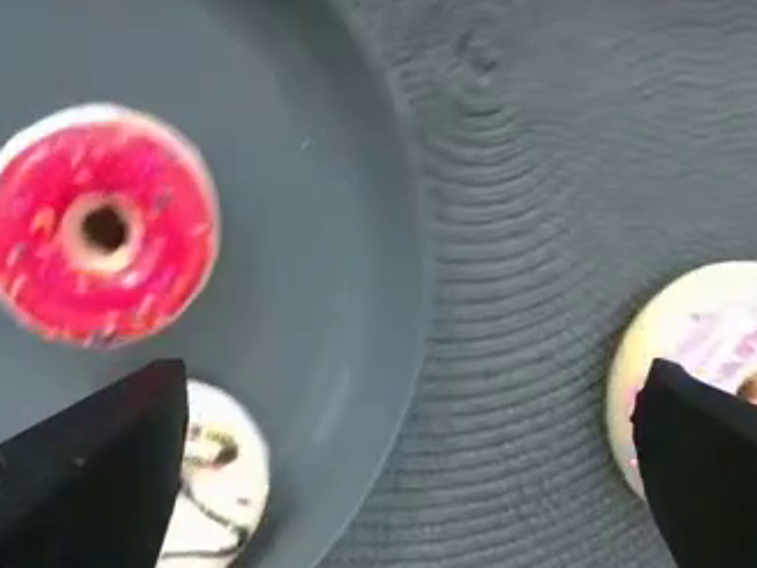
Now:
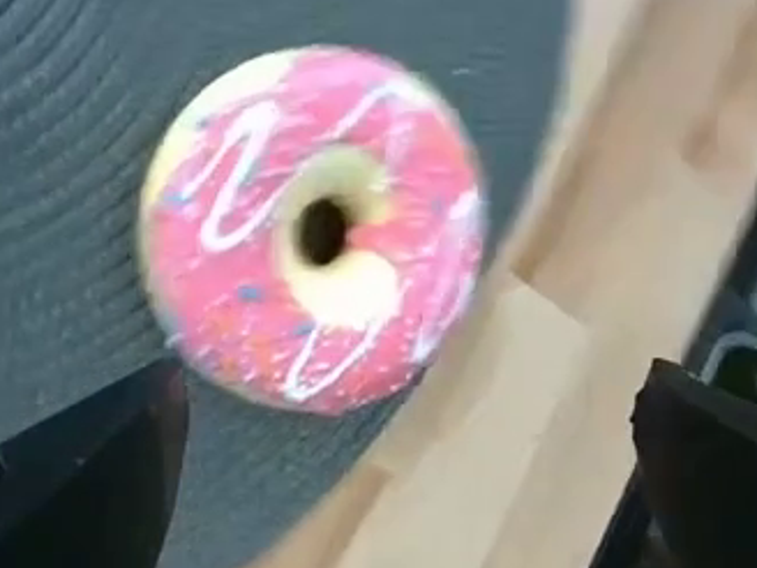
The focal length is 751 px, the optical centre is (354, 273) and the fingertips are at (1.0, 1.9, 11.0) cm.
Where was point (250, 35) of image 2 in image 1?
[700, 250]
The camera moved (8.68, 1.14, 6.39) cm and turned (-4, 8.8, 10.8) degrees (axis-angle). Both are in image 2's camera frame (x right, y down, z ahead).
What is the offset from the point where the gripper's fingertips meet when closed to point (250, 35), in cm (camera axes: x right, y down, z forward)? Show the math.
Same point in image 1: (700, 250)
Lens distortion: small
Corrected for the turn = (700, 250) rotated by (4, -8.8, -10.8) degrees = (556, 149)
Shift in x = 556 - 250 = 306 px
Pixels from centre = 556 - 354 = 202 px
Depth = (focal length * move right - pixels from centre * move ahead) / shift = (751 * 8.68 - 202 * 6.39) / 306 = (6518.68 - 1290.78) / 306 = 5227.9 / 306 = 17.1 cm
Right of the camera = (x - centre x) * depth / focal length = (250 - 354) * 17.1 / 751 = -2.4 cm
Down from the camera = (y - centre y) * depth / focal length = (35 - 273) * 17.1 / 751 = -5.4 cm
From the fingertips = (right, down, depth) - fingertips = (-2.4, -5.4, 17.1) - (1.0, 1.9, 11.0) = (-3.4, -7.3, 6.1) cm
Is that point where the fingertips would close? no
